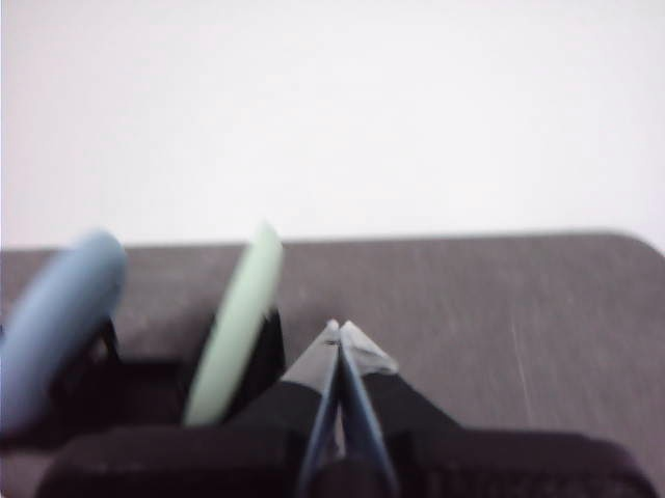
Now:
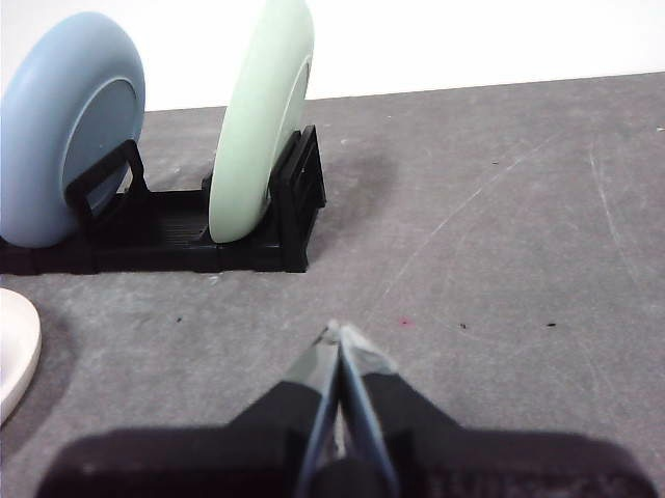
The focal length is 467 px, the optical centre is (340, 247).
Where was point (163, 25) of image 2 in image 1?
[137, 175]
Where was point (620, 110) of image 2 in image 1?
[537, 270]
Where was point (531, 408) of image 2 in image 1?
out of view
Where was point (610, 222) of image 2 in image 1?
[527, 401]
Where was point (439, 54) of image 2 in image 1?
[385, 207]
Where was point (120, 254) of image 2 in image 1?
hidden
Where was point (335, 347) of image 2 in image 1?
on the gripper
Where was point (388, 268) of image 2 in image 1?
hidden
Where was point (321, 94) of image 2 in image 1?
[281, 236]
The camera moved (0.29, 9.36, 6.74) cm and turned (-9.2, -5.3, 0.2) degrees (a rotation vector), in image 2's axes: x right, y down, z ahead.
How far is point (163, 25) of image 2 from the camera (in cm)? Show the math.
Match in image 1: (137, 175)
Lens distortion: small
With the camera's turn undone = (137, 175) rotated by (9.2, 5.3, -0.2) degrees = (180, 100)
Shift in y = 100 - 25 = 75 px
Pixels from centre = 100 - 247 = -147 px
Depth = (focal length × move down - pixels from centre × move ahead) / shift = (467 × 9.36 - (-147) × 6.74) / 75 = (4371.12 - (-990.78)) / 75 = 5361.9 / 75 = 71.5 cm
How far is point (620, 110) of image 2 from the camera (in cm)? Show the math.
Match in image 1: (537, 270)
Lens distortion: small
With the camera's turn undone = (537, 270) rotated by (9.2, 5.3, -0.2) degrees = (591, 193)
Shift in y = 193 - 110 = 83 px
Pixels from centre = 193 - 247 = -54 px
Depth = (focal length × move down - pixels from centre × move ahead) / shift = (467 × 9.36 - (-54) × 6.74) / 83 = (4371.12 - (-363.96)) / 83 = 4735.08 / 83 = 57.0 cm
